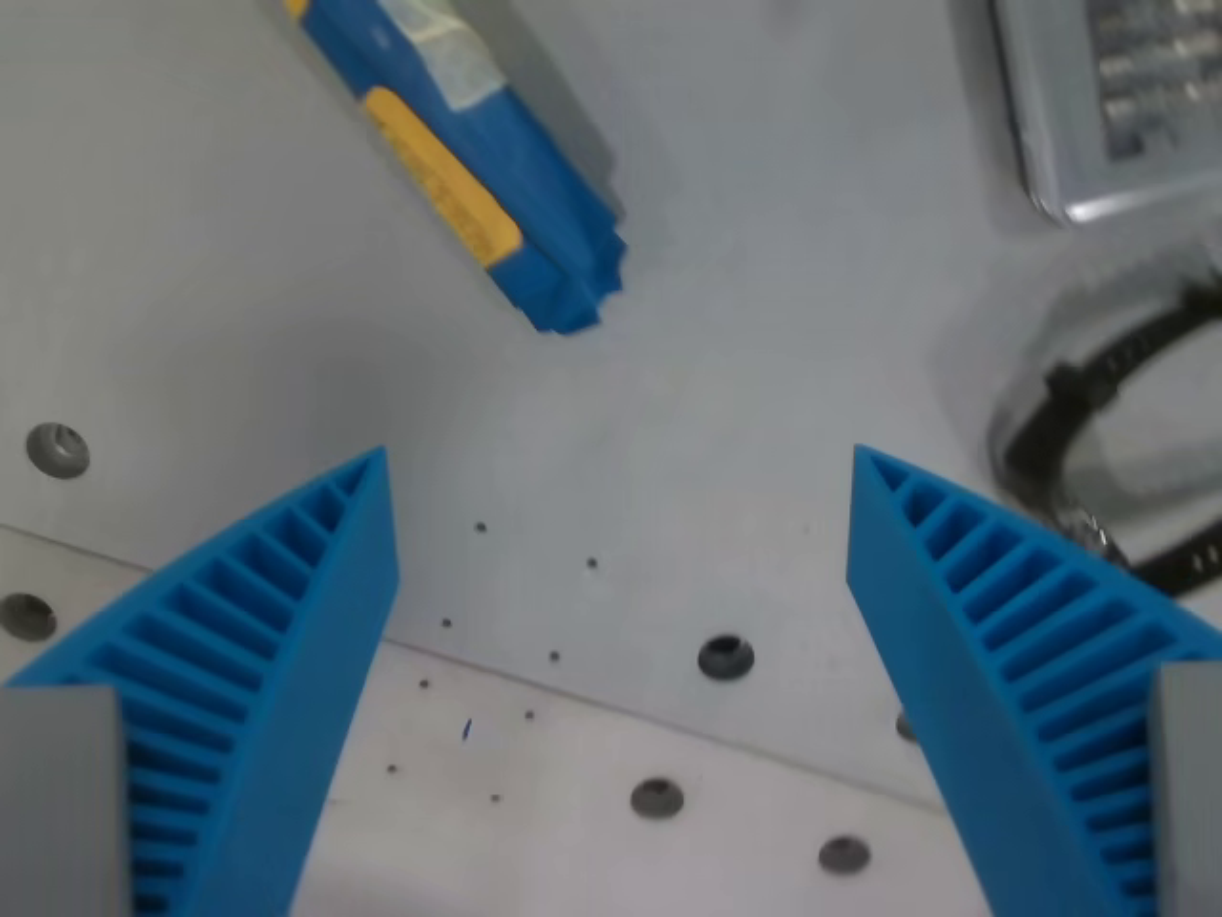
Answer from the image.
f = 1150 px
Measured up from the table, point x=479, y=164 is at three centimetres.
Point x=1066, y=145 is two centimetres above the table.
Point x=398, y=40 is three centimetres above the table.
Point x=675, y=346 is zero centimetres above the table.
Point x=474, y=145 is three centimetres above the table.
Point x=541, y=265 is three centimetres above the table.
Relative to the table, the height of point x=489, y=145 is three centimetres.
